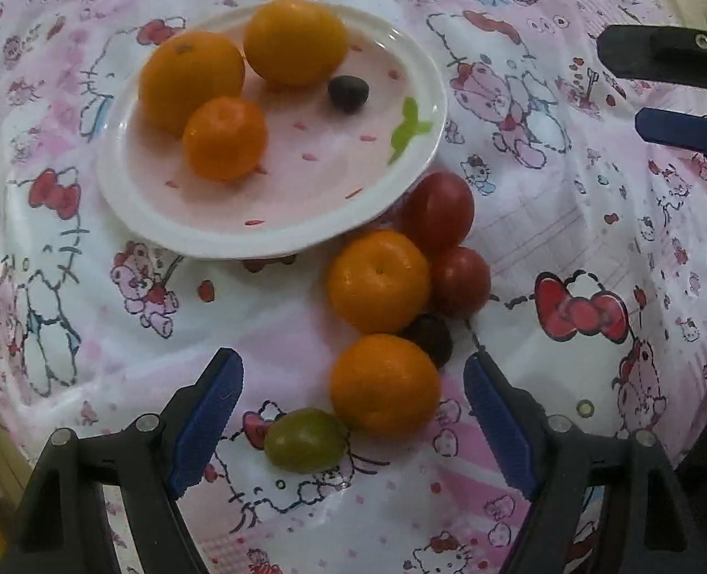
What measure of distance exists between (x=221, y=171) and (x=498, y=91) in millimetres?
170

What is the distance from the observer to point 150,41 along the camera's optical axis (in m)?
0.175

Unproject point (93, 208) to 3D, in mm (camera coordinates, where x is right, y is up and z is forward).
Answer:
(-146, 42, 143)

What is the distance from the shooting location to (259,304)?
0.491 feet

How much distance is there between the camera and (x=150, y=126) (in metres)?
0.156

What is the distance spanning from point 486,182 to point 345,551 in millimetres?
199

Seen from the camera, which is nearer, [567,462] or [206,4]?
[567,462]

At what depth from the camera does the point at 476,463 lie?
0.129m

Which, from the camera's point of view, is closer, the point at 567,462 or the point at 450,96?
the point at 567,462

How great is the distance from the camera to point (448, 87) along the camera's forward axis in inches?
6.96

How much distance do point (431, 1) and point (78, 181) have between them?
11.04 inches

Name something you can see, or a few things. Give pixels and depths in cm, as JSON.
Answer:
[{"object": "green grape", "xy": [304, 439], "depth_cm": 12.0}, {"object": "white plate", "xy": [220, 238], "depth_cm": 13.6}, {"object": "dark grape", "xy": [347, 92], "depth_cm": 16.5}]

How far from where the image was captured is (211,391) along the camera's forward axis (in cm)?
8.5

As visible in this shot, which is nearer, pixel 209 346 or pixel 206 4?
pixel 209 346

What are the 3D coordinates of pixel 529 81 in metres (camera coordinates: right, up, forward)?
(0.121, 0.138, 0.174)

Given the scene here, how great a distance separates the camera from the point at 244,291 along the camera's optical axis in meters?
0.150

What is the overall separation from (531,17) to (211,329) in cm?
34.7

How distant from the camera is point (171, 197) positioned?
0.497 feet
